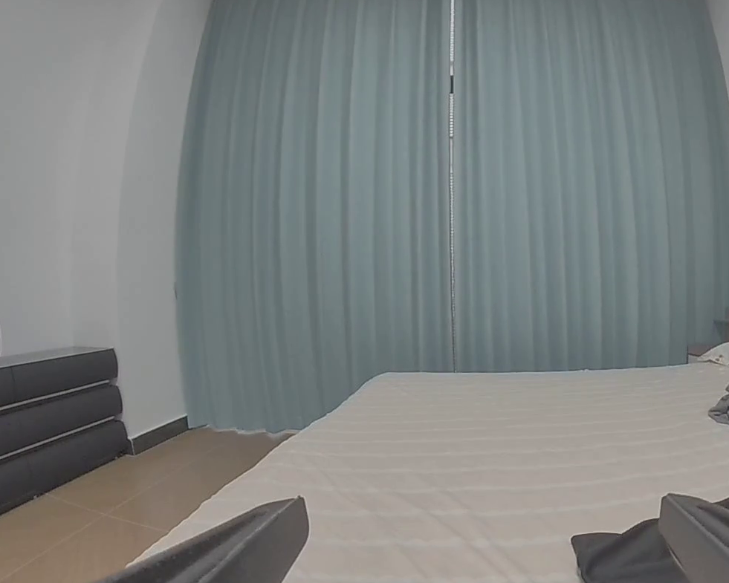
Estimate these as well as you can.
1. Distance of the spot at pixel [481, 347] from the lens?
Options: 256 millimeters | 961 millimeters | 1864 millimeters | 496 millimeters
1864 millimeters
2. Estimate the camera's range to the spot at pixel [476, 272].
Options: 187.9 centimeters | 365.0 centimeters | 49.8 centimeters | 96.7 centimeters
187.9 centimeters
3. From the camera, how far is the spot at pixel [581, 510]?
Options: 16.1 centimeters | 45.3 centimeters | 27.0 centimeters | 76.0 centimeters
45.3 centimeters
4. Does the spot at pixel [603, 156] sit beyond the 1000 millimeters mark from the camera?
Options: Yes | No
Yes
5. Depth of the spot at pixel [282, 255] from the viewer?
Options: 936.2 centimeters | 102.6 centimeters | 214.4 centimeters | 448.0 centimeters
214.4 centimeters
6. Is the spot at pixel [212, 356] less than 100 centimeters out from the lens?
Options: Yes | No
No
